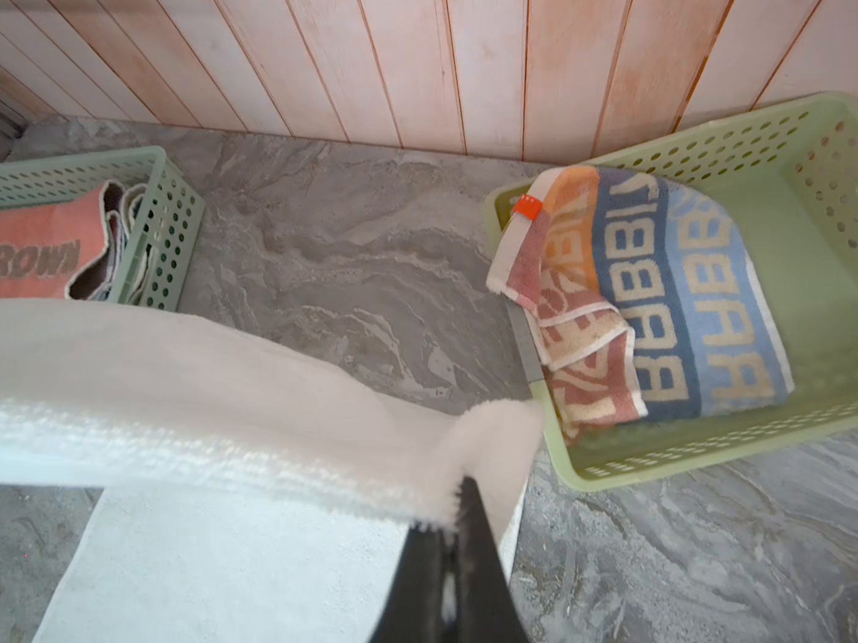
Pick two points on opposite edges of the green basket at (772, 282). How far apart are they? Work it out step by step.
True span ~ 21.9 cm
Edge pixels: (730, 117), (813, 438)
Span in the image = sqrt((813 - 730)**2 + (438 - 117)**2) = 332 px
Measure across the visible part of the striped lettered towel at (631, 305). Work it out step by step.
True span ~ 19.4 cm
Edge pixels: (578, 166), (674, 419)
Span in the image = sqrt((674 - 578)**2 + (419 - 166)**2) = 271 px
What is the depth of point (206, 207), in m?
0.481
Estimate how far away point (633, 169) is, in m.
0.338
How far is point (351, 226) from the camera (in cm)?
43.9
